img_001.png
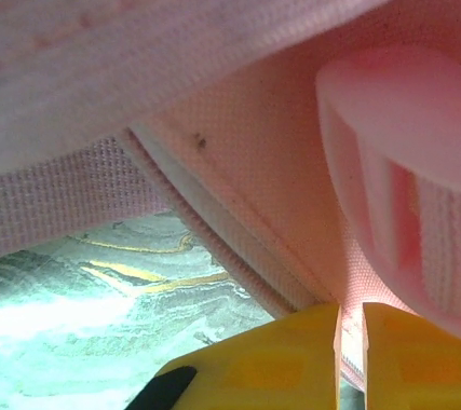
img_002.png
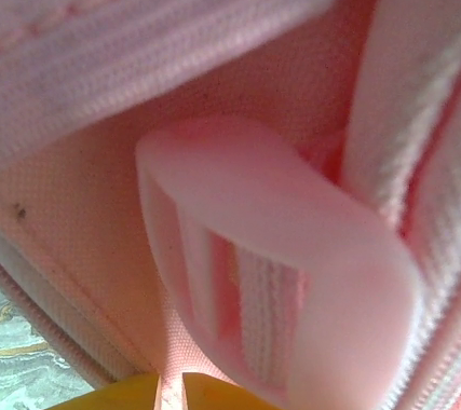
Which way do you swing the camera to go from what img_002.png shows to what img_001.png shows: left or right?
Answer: left
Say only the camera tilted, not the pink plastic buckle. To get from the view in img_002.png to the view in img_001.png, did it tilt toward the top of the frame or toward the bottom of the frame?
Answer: toward the bottom of the frame
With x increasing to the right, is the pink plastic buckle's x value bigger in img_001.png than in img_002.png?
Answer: yes
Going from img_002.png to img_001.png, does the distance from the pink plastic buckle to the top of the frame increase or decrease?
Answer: decrease
